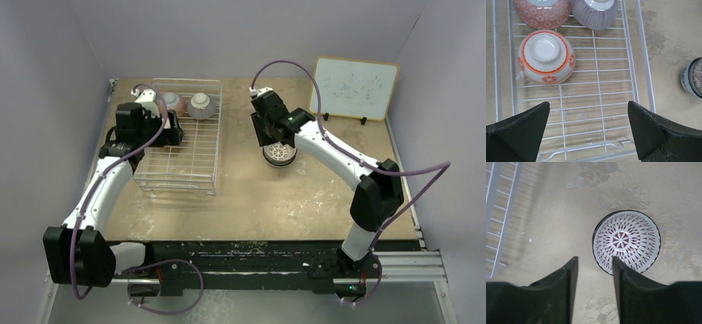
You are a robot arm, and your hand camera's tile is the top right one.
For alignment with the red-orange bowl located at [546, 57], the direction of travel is left.
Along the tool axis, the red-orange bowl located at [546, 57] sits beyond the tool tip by 10cm.
